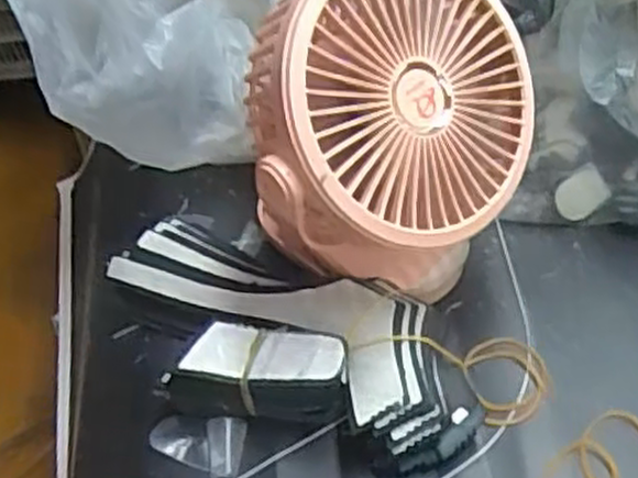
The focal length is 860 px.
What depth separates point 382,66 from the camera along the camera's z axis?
361 mm

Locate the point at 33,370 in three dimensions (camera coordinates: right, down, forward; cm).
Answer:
(-42.6, 20.3, 135.2)

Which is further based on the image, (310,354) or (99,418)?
(99,418)

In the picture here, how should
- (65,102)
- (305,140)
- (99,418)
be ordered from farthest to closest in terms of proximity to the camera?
(99,418)
(65,102)
(305,140)

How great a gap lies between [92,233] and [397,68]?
323mm

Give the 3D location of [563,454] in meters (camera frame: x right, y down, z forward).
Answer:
(0.111, 0.098, 0.372)

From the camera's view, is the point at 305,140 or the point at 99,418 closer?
the point at 305,140

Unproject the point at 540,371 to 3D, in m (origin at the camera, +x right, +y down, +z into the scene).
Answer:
(0.108, 0.065, 0.403)

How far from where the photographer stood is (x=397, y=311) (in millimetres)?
397

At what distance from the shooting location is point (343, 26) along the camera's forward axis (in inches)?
14.04

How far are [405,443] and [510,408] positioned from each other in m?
0.06

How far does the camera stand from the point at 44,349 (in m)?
1.40

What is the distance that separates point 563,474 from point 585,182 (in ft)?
0.55

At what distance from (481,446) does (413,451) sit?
0.111 ft

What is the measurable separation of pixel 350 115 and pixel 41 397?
1.08m

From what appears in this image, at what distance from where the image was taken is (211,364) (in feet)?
1.27

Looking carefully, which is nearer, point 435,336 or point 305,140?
point 305,140

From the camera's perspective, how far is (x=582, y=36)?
0.43 metres

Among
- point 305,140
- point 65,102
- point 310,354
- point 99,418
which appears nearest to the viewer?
point 305,140

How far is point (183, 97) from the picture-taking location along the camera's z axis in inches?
18.62

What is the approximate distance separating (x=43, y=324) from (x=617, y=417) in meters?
1.20

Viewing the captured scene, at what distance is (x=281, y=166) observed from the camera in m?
0.35

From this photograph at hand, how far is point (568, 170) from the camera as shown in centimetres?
46.0
